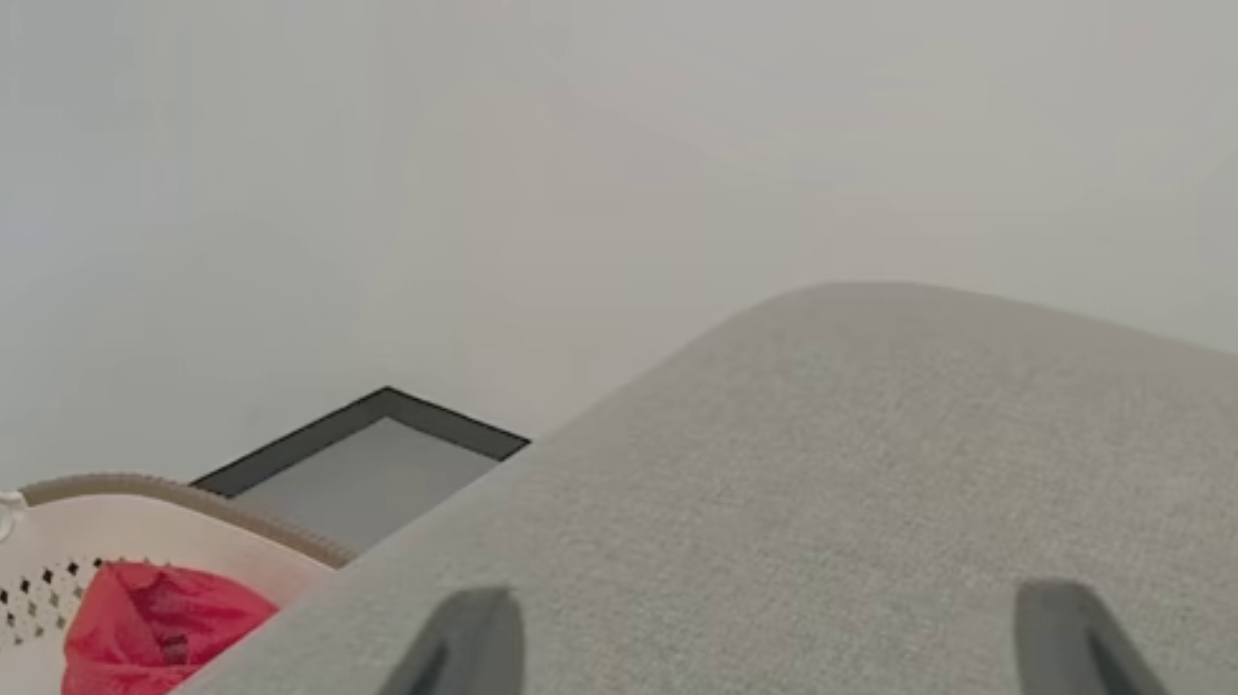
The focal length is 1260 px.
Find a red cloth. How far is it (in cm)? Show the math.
Position in the image: (166, 617)
Edges: (61, 686), (210, 575)
Size in the image = sqrt((210 - 61)^2 + (686 - 575)^2) = 186 px
Real size: about 8.9 cm
Distance from the camera = focal length * real size / size in the image = 1260 * 8.9 / 186 = 60.3 cm
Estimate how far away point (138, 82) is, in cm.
80.1
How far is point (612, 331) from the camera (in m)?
1.00
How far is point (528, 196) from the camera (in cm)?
98.0
